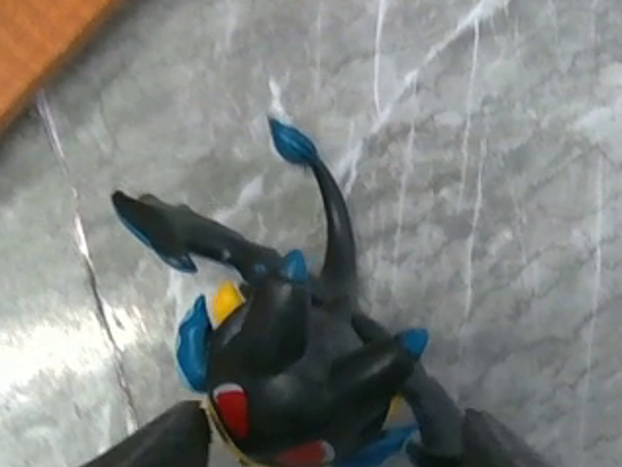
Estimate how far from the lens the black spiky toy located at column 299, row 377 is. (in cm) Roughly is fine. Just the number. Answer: 13
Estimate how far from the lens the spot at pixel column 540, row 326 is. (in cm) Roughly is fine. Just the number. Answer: 19
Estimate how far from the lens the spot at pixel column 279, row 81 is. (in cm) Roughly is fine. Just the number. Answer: 20
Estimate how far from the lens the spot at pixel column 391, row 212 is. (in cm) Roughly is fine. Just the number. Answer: 19
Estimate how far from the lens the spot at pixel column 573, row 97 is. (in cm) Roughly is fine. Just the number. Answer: 20
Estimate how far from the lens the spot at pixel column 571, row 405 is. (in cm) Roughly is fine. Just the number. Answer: 19
